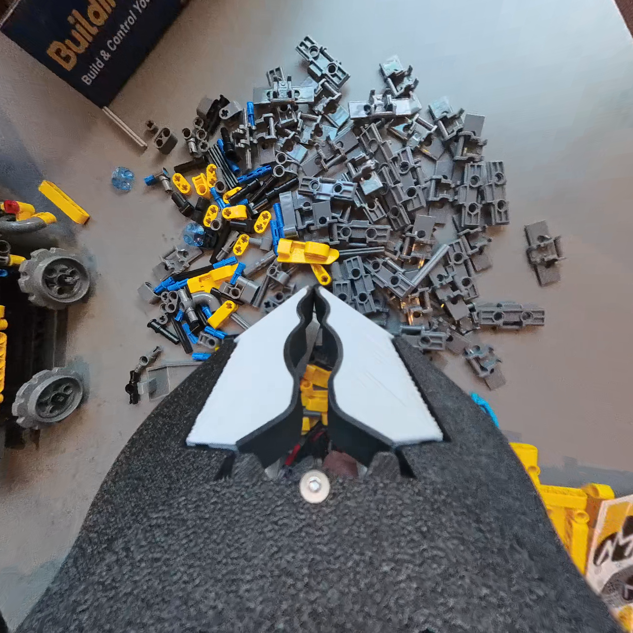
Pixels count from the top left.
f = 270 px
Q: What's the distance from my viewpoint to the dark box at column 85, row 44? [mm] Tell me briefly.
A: Estimated at 155 millimetres.
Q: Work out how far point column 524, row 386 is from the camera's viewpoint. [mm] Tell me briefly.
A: Looks like 169 millimetres.
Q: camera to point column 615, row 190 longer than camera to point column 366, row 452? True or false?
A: true
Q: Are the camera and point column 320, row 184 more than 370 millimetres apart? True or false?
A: false
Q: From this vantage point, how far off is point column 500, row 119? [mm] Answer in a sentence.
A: I'd say 163 millimetres.
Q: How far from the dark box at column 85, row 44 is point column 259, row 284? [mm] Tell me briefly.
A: approx 169 millimetres
